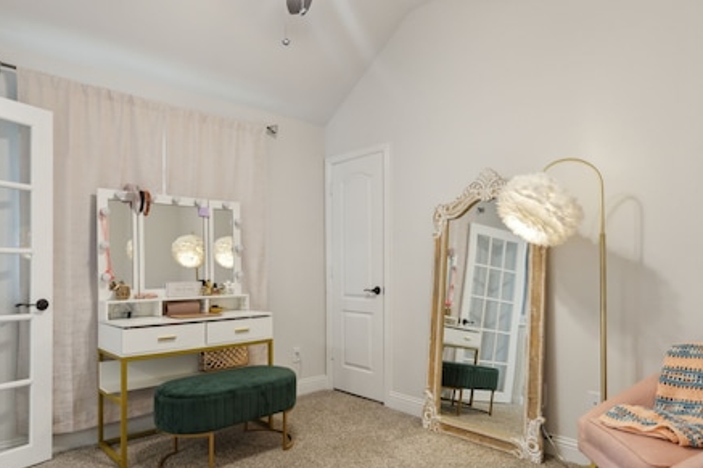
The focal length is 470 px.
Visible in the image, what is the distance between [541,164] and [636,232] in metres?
0.67

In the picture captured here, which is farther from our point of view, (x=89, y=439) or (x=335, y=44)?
(x=335, y=44)

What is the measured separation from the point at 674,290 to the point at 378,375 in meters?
2.16

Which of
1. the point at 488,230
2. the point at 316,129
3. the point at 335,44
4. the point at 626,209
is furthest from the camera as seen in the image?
the point at 316,129

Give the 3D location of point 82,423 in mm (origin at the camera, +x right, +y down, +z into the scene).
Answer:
(-1675, 1182, 2767)

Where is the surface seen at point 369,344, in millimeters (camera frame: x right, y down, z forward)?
(142, 942, 3931)

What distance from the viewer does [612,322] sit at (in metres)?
2.64

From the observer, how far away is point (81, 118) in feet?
9.58

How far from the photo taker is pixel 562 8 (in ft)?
9.66

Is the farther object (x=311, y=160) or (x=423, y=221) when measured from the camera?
(x=311, y=160)

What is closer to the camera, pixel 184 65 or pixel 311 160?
pixel 184 65

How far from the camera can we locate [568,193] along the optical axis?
8.26ft

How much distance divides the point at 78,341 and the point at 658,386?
3.15 metres

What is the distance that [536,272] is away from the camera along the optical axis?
2.86 m

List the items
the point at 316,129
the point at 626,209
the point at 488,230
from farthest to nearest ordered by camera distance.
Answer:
the point at 316,129 → the point at 488,230 → the point at 626,209

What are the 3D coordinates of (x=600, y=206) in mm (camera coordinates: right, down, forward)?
(1335, -139, 2638)

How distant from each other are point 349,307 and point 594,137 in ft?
7.37

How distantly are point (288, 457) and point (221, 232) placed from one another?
1.69 metres

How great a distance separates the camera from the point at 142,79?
3.31 m

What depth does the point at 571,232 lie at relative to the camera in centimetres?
252

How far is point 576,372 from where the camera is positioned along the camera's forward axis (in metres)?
2.75

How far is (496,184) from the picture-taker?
10.1ft

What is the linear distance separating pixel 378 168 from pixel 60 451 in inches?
118
